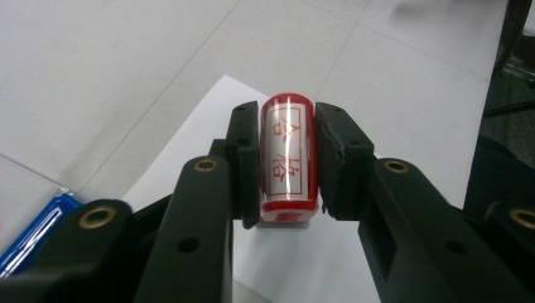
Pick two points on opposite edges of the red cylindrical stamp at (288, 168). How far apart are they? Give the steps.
Physical size ≈ 5.0 cm
Edges: (286, 93), (290, 221)
Apparent size = √((290 − 286)² + (221 − 93)²) = 128 px
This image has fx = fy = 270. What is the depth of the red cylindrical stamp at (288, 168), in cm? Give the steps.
Depth = focal length × physical size / apparent size = 270 × 5.0 / 128 = 10.5 cm
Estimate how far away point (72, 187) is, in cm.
15.3
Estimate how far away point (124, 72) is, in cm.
18.5
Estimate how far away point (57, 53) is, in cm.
18.8
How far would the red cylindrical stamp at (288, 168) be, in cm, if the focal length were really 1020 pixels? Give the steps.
Depth = focal length × physical size / apparent size = 1020 × 5.0 / 128 = 39.8 cm
